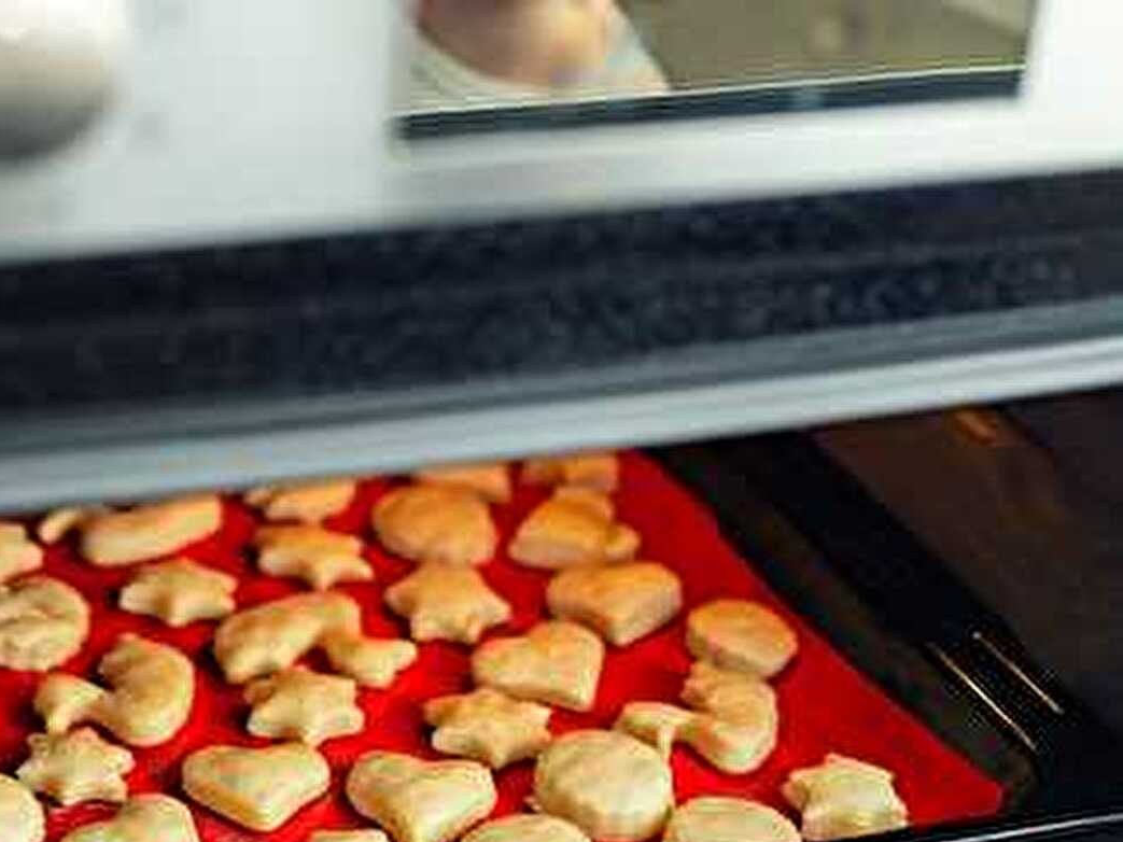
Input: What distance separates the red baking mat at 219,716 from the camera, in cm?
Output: 123.5 cm
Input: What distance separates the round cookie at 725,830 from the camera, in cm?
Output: 117.8 cm
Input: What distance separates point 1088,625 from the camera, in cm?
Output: 117.2 cm
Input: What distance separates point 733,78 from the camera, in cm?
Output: 93.2 cm
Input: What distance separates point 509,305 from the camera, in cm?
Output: 93.3 cm
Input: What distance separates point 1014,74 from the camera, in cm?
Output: 95.3 cm
